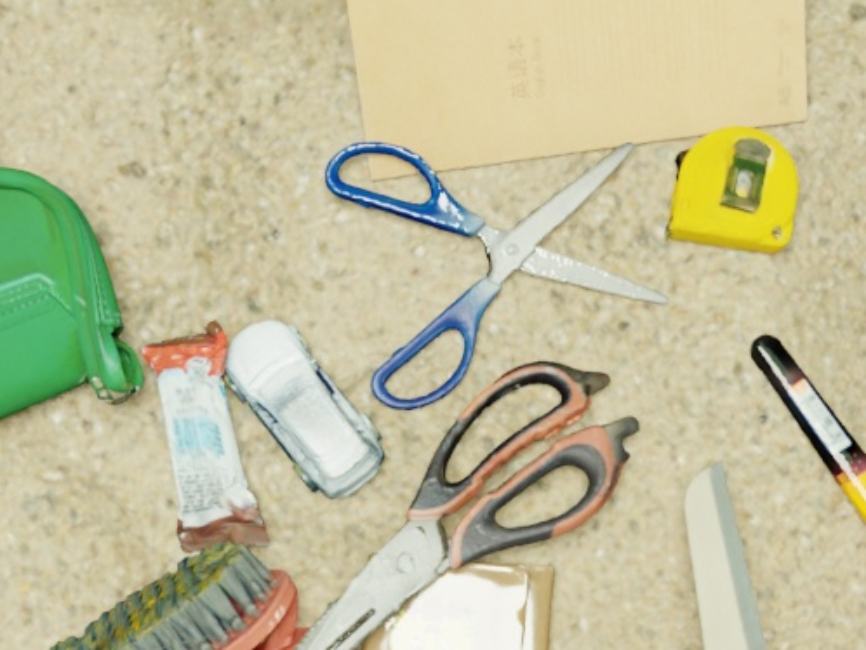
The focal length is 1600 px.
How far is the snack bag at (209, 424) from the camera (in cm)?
72.8
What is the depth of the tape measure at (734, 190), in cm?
74.5
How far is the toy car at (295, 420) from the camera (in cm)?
73.3
